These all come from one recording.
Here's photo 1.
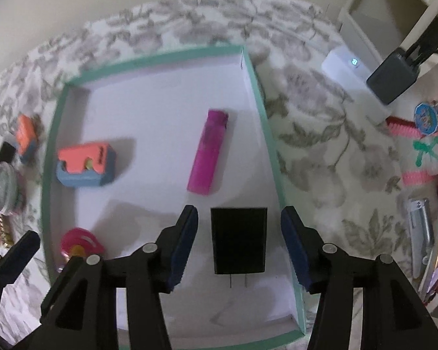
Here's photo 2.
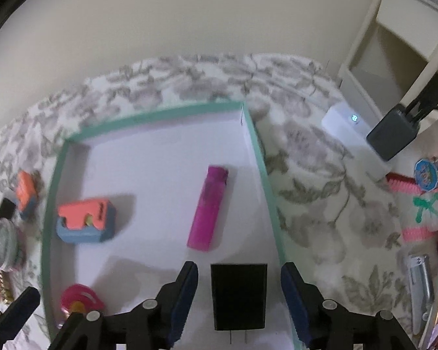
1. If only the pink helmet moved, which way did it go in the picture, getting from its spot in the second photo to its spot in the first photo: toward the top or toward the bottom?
toward the top
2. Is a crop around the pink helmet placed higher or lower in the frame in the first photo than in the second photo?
higher
